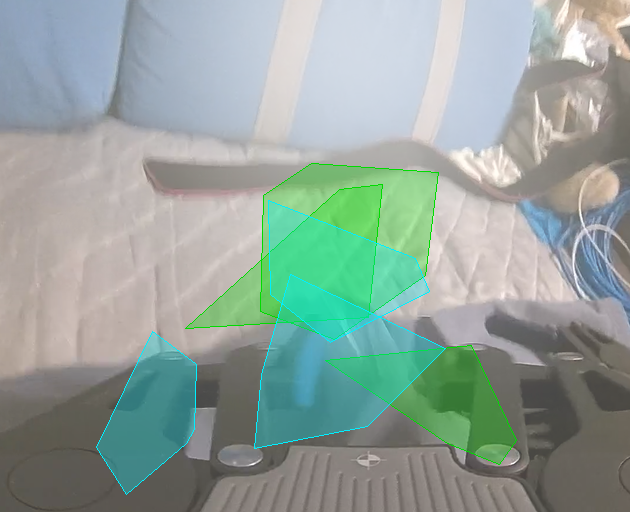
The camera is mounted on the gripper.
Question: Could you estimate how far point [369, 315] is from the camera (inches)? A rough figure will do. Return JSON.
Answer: {"answer_in": 14}

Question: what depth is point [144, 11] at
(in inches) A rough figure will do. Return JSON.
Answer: {"answer_in": 16}

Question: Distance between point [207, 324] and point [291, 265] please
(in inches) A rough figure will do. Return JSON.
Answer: {"answer_in": 5}

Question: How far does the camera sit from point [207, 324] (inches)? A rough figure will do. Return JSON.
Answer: {"answer_in": 14}

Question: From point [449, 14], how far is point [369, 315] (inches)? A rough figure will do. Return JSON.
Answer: {"answer_in": 17}

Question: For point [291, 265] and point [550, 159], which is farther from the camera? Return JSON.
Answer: {"answer": "point [550, 159]"}

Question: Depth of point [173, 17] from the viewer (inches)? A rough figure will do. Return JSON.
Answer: {"answer_in": 16}

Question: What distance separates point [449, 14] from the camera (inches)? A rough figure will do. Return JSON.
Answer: {"answer_in": 21}

